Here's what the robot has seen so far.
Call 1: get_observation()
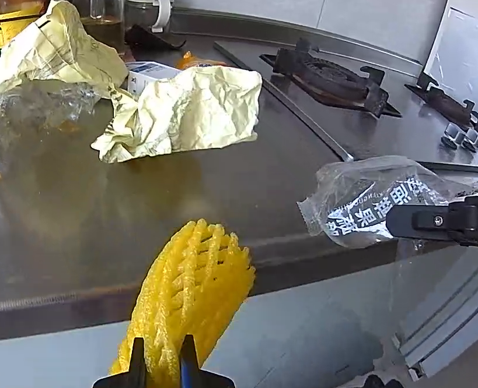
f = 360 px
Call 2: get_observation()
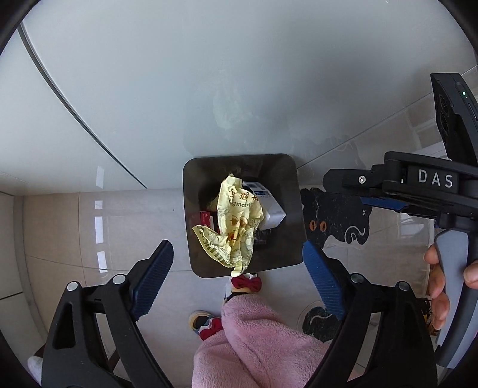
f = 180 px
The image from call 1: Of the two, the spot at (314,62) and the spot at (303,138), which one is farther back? the spot at (314,62)
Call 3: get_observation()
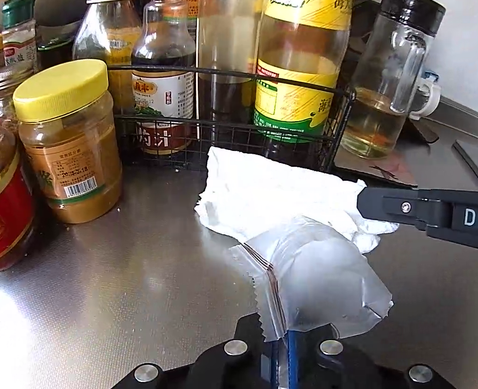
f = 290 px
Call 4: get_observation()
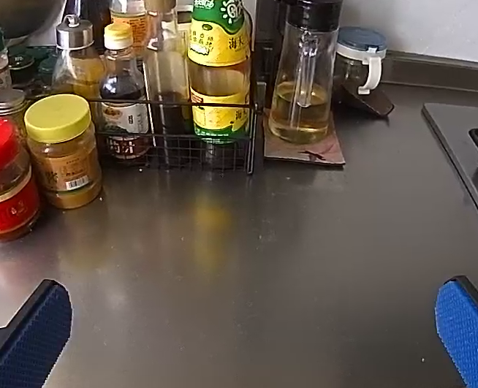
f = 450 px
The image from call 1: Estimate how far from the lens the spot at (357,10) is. ~83.0cm
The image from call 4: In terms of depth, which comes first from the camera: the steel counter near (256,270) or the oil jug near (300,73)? the steel counter
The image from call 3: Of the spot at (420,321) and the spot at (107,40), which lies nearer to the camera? the spot at (420,321)
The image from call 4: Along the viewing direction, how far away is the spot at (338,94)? ~65.9cm
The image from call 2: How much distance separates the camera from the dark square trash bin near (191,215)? ~28.6cm
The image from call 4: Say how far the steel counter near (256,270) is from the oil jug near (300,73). ~23.5cm
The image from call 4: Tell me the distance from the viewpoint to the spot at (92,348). ~35.4cm
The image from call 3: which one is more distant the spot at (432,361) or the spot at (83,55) the spot at (83,55)
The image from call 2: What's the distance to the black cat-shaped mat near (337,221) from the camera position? ~77.5cm
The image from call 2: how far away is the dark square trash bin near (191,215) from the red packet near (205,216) ~2.3cm
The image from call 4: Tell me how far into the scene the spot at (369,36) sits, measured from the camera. ~64.1cm
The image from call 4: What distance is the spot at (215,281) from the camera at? ~41.9cm
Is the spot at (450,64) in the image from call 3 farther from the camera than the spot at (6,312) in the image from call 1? yes
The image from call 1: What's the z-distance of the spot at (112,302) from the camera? ~19.4cm
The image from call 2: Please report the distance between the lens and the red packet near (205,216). ~29.2cm
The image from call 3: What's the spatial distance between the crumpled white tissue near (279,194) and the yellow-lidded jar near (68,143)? ~14.0cm
